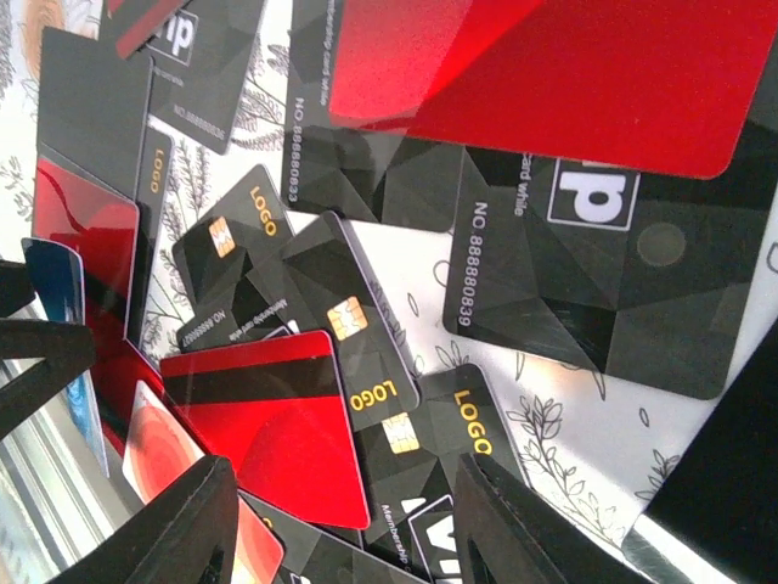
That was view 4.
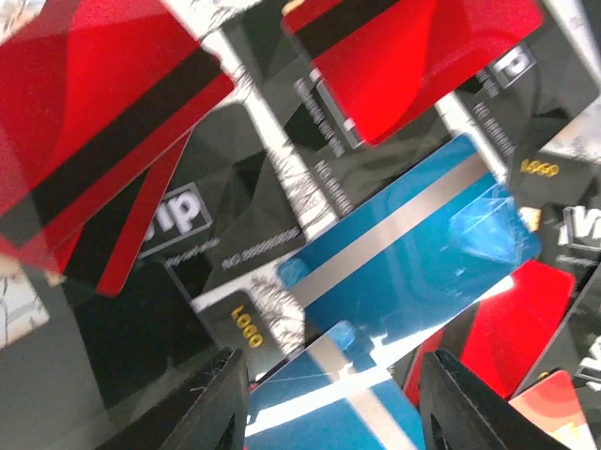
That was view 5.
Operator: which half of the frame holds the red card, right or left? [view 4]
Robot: right
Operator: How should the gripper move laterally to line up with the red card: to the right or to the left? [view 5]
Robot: left
